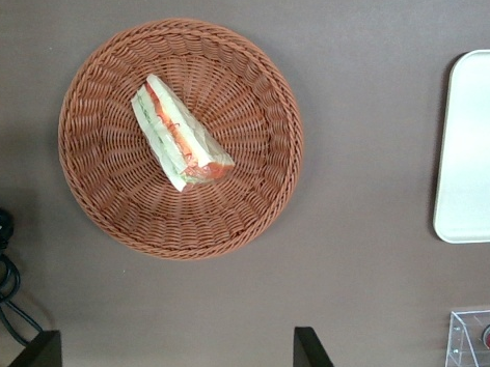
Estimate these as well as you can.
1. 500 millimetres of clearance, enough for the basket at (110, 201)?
Yep
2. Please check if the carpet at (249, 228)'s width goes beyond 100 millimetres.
Not in this picture
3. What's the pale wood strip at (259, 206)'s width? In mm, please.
Not in this picture
